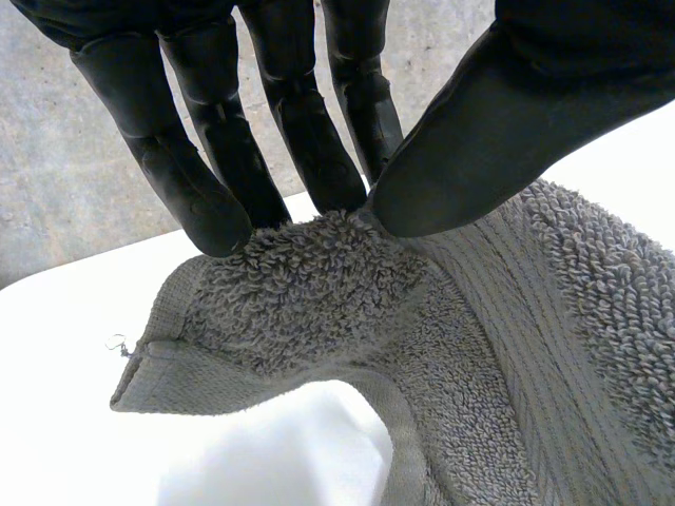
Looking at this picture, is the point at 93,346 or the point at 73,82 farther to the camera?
the point at 73,82

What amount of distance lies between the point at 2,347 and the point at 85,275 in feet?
0.478

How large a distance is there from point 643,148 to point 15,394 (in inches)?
28.33

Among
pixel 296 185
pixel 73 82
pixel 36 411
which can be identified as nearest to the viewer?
pixel 36 411

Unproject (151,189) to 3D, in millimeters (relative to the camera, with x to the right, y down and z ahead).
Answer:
(-270, -97, 595)

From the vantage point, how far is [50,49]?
50.2 centimetres

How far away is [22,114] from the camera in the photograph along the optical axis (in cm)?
51.5

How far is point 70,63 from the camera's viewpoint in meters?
0.514

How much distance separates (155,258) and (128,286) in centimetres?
7.0

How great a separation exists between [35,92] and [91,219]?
0.560 ft

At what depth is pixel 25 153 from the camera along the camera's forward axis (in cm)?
53.0

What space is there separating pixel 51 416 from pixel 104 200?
0.367 meters

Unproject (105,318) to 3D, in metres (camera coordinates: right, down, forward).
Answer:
(-0.228, 0.061, 0.404)

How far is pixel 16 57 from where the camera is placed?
495mm

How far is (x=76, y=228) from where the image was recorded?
1.899 ft

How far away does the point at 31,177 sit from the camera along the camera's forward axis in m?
0.541

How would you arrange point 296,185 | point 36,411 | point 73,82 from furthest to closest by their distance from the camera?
point 296,185, point 73,82, point 36,411

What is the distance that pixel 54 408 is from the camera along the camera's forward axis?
0.300 metres

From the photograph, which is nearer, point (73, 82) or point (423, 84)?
point (73, 82)

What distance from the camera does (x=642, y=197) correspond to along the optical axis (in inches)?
16.76

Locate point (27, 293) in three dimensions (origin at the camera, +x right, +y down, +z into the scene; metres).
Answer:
(-0.389, 0.047, 0.514)

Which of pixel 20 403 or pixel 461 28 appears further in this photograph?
pixel 461 28

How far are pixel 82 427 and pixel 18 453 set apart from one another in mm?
37
